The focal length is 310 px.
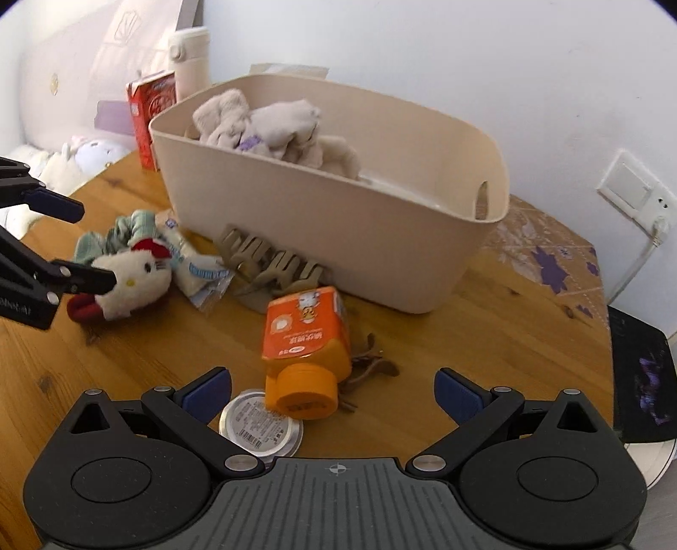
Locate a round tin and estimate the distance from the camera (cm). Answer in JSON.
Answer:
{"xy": [261, 428], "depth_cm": 17.4}

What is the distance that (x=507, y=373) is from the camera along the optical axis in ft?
0.803

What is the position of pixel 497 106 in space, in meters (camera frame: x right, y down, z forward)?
(0.233, -0.254, 0.384)

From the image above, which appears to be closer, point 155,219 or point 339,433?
point 339,433

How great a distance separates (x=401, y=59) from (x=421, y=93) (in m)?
0.063

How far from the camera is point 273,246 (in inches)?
9.56

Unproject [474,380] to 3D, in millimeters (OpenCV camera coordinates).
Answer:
(113, 85, 236)

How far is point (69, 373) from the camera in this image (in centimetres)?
18.5

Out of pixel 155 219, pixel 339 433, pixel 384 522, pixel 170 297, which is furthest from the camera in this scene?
pixel 155 219

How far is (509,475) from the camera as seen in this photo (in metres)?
0.047

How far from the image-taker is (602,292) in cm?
34.8

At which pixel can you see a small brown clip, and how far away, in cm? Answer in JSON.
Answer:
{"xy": [369, 364], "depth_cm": 21.9}

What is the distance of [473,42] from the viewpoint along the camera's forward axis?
1.102 ft

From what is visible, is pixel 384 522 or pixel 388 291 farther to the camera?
pixel 388 291

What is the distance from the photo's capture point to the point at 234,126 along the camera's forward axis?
0.664 feet

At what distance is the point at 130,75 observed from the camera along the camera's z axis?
52.1cm

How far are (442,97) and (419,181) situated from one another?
179 millimetres

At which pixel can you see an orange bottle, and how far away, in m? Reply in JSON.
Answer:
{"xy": [305, 347], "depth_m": 0.180}

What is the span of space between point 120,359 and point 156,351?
0.034 m

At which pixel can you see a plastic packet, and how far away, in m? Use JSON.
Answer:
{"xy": [195, 266], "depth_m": 0.247}

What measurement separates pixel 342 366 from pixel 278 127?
0.560 ft
